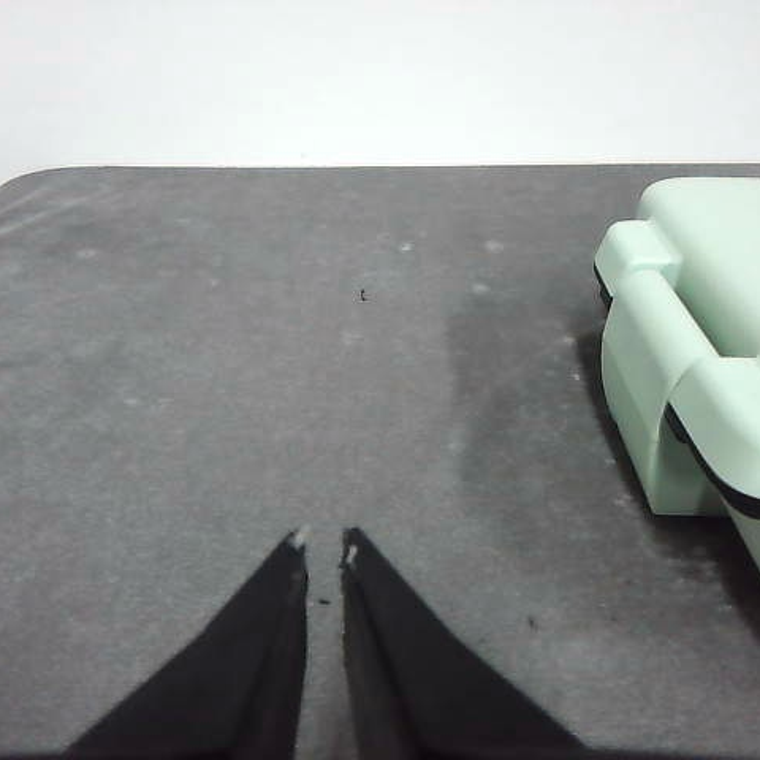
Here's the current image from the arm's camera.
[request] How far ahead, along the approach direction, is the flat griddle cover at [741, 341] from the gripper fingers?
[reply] 133 millimetres.
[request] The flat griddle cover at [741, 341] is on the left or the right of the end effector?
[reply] Right.
